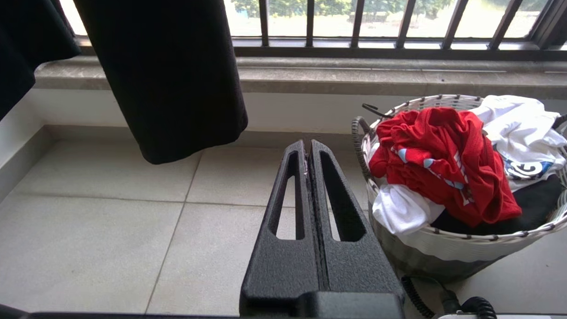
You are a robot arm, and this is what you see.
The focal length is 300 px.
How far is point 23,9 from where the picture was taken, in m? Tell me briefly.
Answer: The depth of point 23,9 is 0.371m.
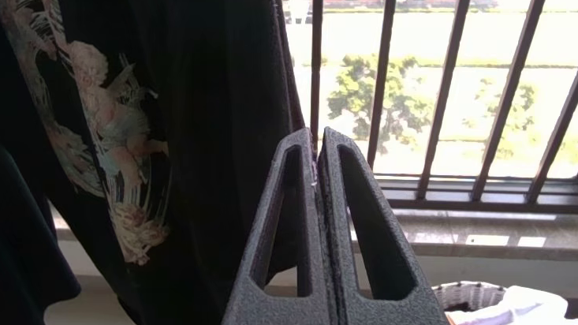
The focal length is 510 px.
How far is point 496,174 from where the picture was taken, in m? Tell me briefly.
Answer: The depth of point 496,174 is 1.206m.
